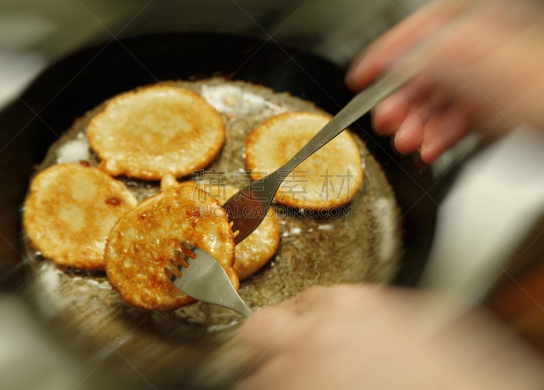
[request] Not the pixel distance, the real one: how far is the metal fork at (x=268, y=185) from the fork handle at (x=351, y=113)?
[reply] 7.0 centimeters
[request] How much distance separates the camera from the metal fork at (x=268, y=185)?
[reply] 37.4 centimeters
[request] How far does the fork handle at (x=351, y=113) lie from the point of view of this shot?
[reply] 34.8 centimeters
